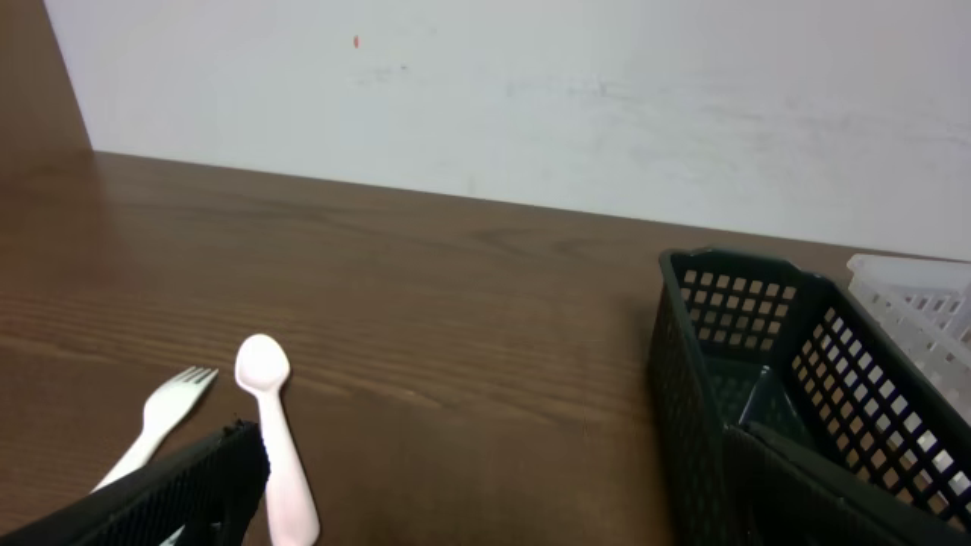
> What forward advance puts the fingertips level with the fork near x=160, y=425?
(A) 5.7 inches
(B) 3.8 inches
(A)
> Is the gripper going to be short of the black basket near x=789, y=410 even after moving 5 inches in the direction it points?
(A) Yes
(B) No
(A)
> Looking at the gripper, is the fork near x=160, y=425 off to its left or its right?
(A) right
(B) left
(B)
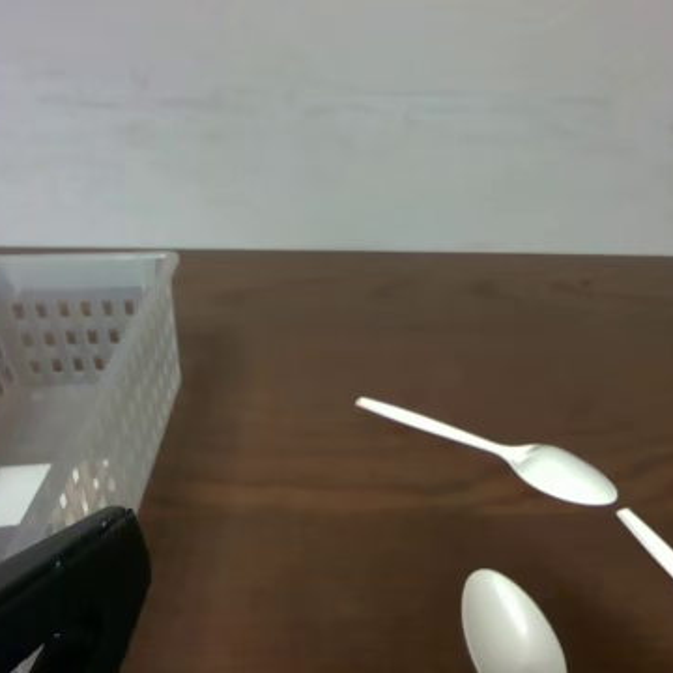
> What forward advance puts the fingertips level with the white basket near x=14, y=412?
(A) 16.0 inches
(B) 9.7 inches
(B)
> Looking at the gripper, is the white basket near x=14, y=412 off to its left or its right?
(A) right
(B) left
(B)
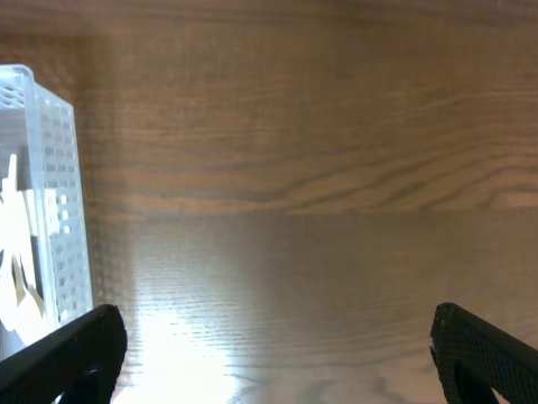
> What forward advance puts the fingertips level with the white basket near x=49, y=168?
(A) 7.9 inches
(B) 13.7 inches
(A)
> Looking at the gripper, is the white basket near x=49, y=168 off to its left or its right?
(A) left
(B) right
(A)
